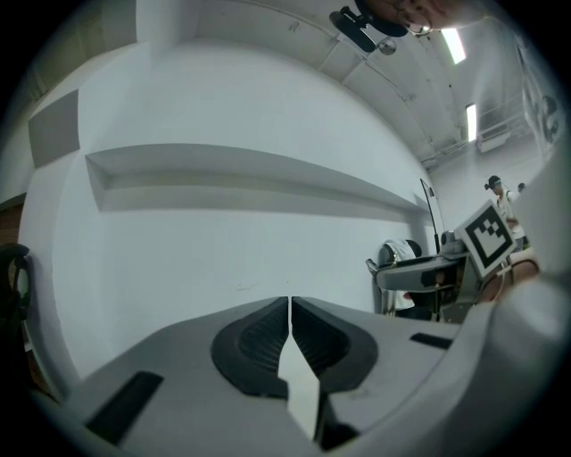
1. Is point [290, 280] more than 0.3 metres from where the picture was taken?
Yes
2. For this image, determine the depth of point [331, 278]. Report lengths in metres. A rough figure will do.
Approximately 0.62 metres
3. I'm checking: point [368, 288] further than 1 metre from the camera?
No
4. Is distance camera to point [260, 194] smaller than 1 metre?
Yes
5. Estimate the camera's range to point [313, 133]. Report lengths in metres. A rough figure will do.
Approximately 0.54 metres
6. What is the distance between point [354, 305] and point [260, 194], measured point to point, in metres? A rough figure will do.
Approximately 0.78 metres
